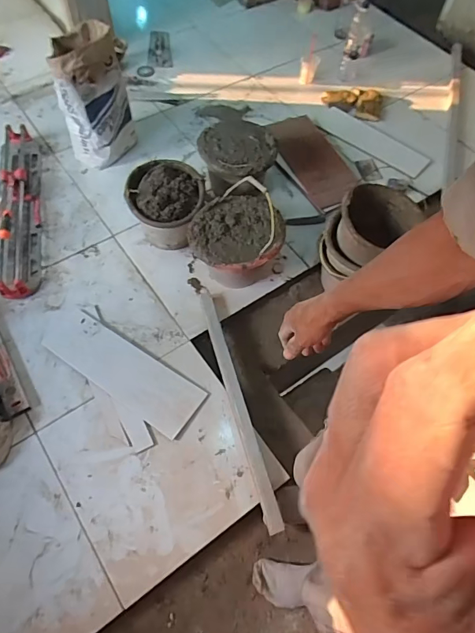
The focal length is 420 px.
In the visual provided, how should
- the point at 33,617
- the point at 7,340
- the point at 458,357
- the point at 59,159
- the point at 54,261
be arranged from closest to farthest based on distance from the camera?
the point at 458,357 → the point at 33,617 → the point at 7,340 → the point at 54,261 → the point at 59,159

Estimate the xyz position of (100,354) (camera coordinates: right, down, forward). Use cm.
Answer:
(-41.5, 11.7, 127.8)

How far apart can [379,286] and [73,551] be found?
3.307 feet

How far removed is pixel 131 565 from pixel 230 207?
1.047 metres

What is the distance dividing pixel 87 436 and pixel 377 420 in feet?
3.965

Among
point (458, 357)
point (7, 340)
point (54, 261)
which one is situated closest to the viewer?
point (458, 357)

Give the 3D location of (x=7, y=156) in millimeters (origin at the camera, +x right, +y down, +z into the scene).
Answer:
(-928, -646, 1697)

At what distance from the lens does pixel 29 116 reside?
1.894 metres

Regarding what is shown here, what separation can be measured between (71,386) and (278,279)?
0.756 meters

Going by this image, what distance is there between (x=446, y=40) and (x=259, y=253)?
6.425 ft

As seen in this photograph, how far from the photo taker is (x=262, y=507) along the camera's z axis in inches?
43.43

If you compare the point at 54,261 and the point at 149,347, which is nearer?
the point at 149,347

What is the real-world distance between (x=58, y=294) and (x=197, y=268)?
0.473 m

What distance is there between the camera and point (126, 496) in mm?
1113

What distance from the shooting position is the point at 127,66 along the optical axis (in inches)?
84.56

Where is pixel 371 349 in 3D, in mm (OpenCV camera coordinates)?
(36, 9, 113)

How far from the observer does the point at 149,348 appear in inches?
52.32

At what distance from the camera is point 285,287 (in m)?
1.484

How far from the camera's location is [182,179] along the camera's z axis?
4.666 feet

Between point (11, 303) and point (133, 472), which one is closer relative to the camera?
point (133, 472)

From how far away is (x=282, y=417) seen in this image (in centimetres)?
128.5

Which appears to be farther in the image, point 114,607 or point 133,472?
point 133,472

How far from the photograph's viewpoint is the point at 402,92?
206.0cm
